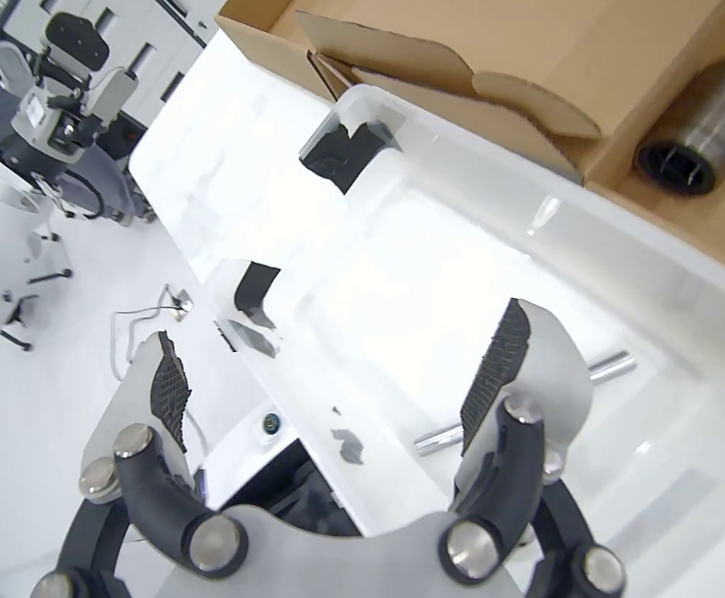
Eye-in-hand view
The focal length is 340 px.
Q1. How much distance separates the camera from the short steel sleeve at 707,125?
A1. 18.2cm

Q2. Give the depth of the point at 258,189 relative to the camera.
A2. 40.0cm

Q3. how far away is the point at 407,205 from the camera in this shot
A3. 30.9cm

